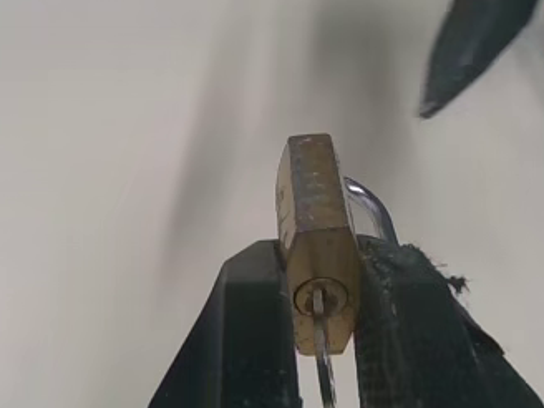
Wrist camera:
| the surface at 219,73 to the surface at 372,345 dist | 25.1 centimetres |
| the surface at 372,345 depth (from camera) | 8.1 centimetres |
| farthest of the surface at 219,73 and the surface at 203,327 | the surface at 219,73 |
